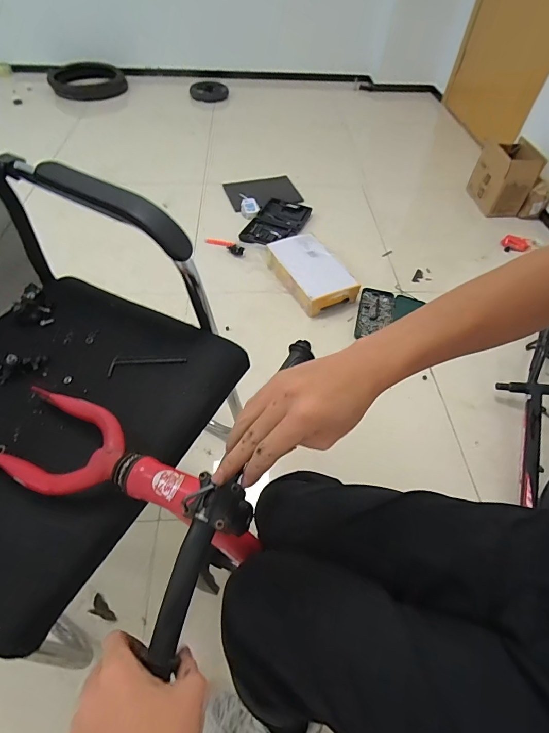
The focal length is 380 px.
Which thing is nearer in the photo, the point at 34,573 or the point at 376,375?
the point at 376,375

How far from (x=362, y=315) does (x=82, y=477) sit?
108.7 cm

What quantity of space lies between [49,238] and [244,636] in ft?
4.342

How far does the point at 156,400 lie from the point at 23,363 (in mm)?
218

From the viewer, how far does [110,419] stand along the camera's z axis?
0.493 meters

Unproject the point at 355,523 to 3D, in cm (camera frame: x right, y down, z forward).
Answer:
(9.3, 18.1, 43.3)

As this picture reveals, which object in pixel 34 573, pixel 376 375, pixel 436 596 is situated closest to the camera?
pixel 376 375

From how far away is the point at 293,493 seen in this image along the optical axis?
475mm

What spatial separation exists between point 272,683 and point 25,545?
0.315 metres

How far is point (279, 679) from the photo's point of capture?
1.166ft

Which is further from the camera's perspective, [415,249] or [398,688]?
[415,249]

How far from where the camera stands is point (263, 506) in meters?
0.481

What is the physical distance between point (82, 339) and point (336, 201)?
162.2cm

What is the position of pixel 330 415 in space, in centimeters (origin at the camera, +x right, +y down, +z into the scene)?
(4.4, 3.8, 29.2)

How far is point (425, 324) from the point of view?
338 mm

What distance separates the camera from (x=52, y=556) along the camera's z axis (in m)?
0.443

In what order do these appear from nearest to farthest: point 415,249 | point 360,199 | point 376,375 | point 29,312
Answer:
point 376,375, point 29,312, point 415,249, point 360,199

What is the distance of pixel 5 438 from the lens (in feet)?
1.711

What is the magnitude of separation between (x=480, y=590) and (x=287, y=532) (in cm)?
20.5

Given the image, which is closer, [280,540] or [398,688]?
[398,688]

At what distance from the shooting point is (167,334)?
25.70 inches

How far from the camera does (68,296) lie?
0.669 meters

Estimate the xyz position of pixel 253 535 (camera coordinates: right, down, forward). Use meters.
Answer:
(-0.027, 0.214, 0.474)
